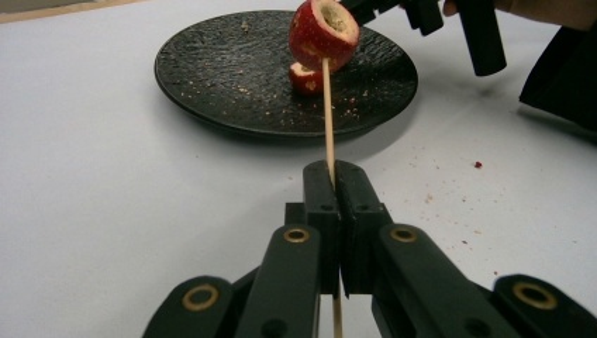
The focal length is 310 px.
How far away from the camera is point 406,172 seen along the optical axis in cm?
19.7

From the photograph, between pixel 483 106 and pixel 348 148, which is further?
pixel 483 106

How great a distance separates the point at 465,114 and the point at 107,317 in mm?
270

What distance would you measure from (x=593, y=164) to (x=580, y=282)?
0.111m

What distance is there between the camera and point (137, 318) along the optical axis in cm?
12.6

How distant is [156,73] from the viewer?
21.3 centimetres

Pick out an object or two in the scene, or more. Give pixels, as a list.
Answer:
- thin wooden skewer (327,111)

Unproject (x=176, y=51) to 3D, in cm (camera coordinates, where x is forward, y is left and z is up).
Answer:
(24.7, 9.9, 9.6)

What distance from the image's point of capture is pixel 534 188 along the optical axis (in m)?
0.194

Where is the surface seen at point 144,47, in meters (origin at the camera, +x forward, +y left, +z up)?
(0.296, 0.151, 0.119)

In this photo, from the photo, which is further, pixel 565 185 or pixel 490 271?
pixel 565 185

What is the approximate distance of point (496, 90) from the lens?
27.9 centimetres

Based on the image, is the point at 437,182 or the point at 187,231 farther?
the point at 437,182

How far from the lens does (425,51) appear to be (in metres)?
0.332

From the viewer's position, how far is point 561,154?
0.721ft

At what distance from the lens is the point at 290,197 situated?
0.576 ft

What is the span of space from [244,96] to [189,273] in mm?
132

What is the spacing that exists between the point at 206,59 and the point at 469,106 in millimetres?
226
